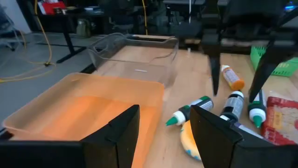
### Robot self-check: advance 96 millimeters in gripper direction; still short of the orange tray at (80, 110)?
yes

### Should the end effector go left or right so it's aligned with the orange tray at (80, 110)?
Left, I think.

